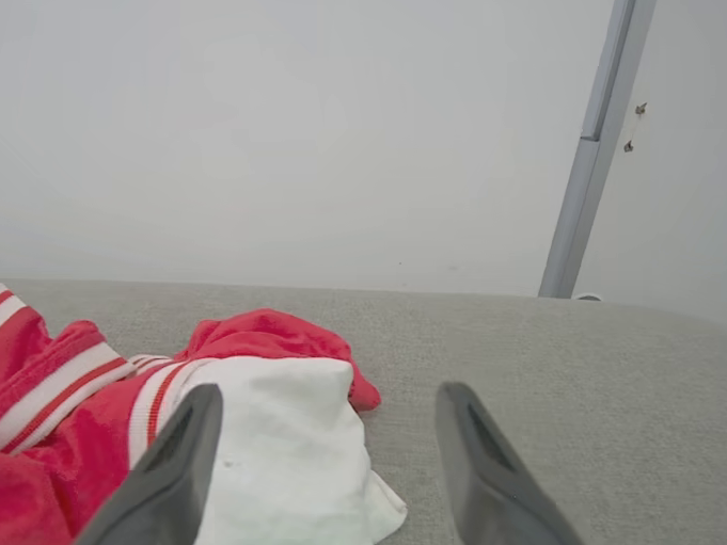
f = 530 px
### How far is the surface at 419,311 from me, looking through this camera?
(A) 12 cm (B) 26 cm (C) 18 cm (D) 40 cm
D

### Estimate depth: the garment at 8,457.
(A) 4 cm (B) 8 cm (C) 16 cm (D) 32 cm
C

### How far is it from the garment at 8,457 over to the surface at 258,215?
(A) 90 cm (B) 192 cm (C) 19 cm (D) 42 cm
D

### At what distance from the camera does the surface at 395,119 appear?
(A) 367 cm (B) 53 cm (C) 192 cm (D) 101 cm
B

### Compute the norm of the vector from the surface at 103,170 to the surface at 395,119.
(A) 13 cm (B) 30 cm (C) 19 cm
B

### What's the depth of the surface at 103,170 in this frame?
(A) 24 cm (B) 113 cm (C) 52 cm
C

